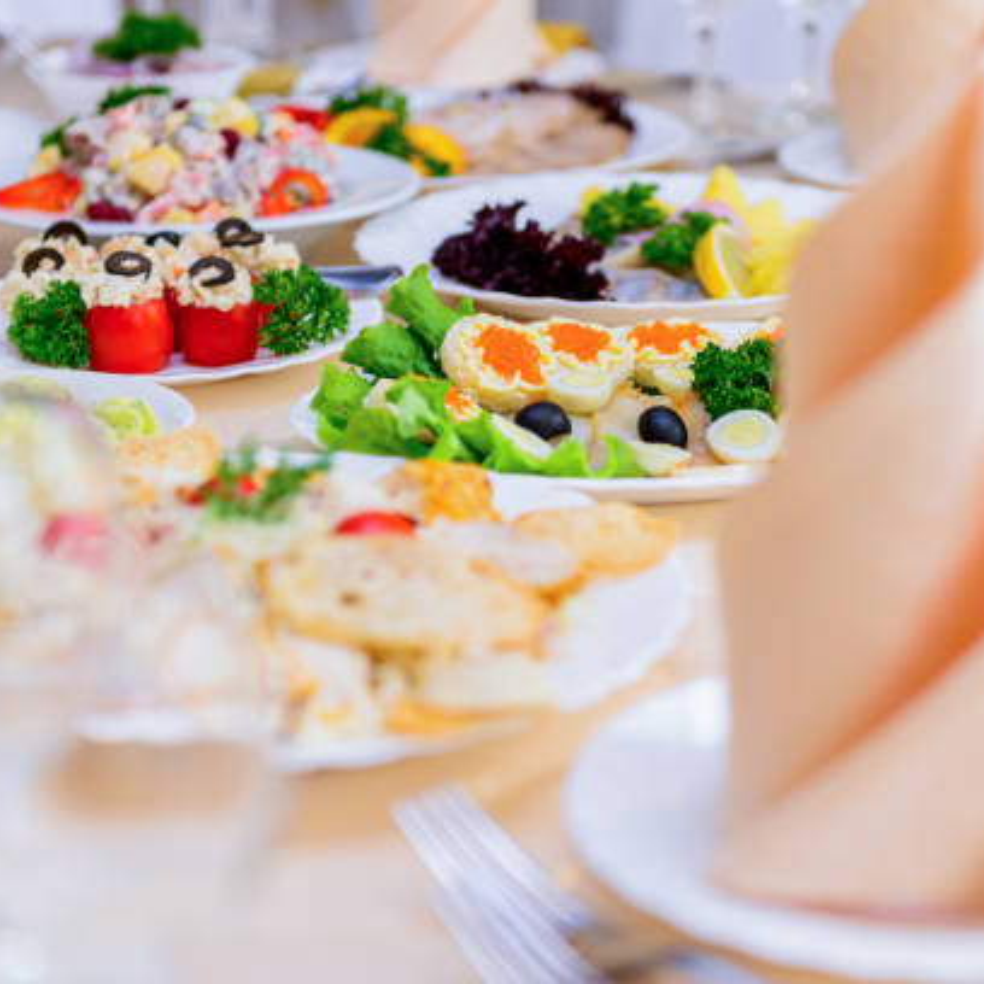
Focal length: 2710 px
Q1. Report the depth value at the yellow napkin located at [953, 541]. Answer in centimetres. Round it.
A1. 73 centimetres, roughly.

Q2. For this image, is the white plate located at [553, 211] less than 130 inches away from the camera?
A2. Yes

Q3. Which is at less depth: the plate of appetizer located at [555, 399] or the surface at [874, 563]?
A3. The closer one is the surface at [874, 563].

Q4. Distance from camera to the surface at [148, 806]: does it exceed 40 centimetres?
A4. Yes

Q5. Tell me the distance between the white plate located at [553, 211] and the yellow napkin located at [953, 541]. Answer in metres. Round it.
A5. Looks like 0.78 metres.

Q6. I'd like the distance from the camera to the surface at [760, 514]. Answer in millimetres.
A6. Close to 734 millimetres.

